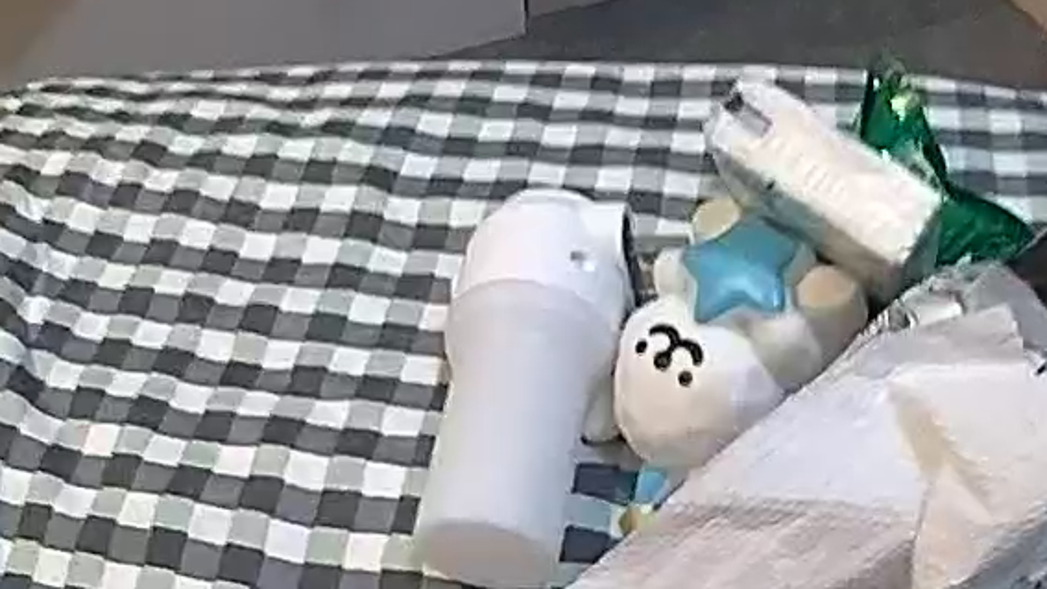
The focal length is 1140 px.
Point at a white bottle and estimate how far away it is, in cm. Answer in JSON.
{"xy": [538, 287], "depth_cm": 26.7}
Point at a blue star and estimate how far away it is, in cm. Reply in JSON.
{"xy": [743, 270], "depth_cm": 25.7}
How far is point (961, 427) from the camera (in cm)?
15.9
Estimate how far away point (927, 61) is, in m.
1.26
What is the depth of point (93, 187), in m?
0.32
